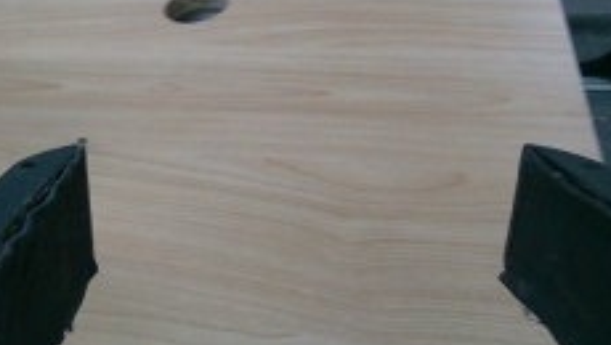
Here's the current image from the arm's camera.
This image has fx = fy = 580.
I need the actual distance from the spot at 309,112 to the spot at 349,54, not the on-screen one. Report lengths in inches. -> 2.4 inches
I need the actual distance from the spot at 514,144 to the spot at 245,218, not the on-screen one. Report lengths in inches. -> 5.5 inches
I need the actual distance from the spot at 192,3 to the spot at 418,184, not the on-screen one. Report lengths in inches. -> 9.4 inches
